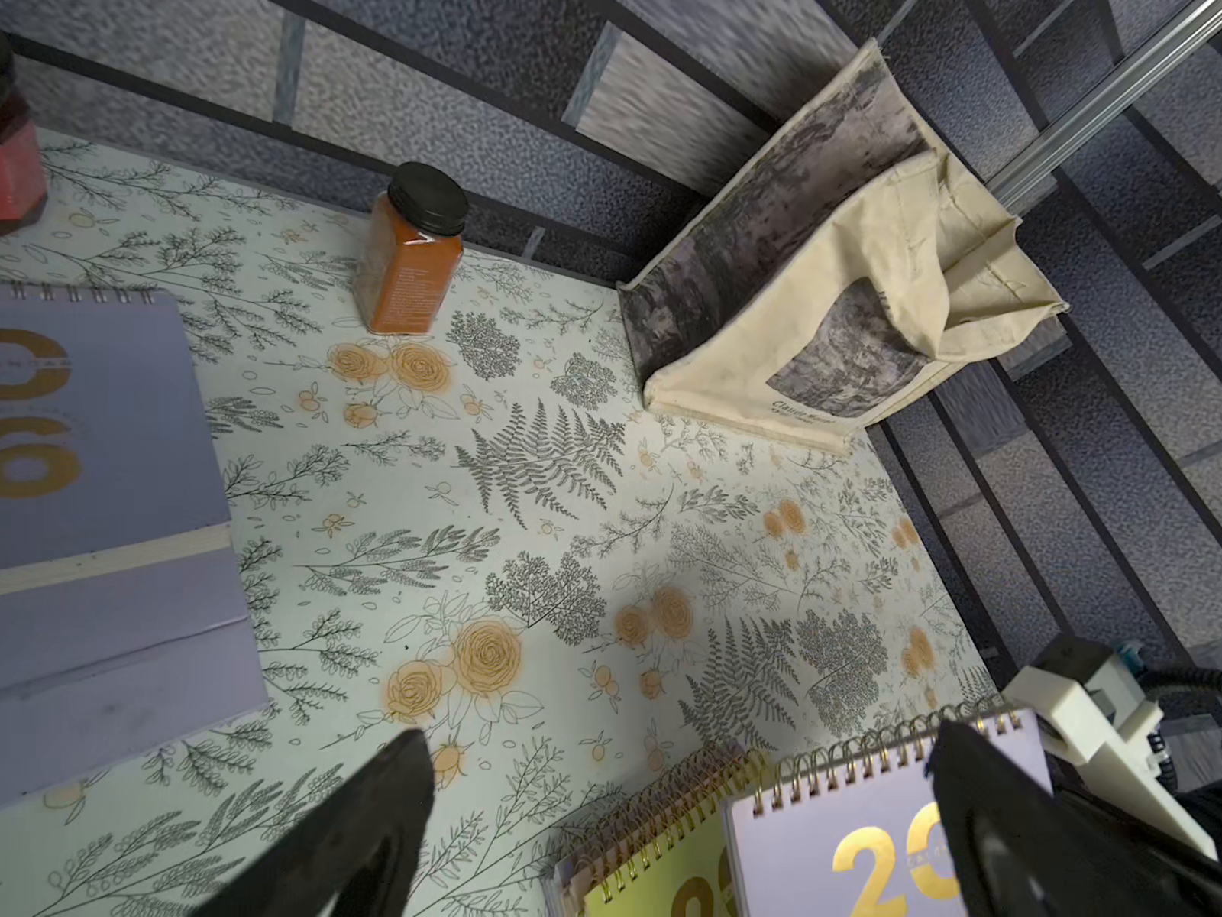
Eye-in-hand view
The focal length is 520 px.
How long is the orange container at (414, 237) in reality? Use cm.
Looks like 10.8 cm.
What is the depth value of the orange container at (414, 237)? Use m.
Somewhere near 0.309 m.
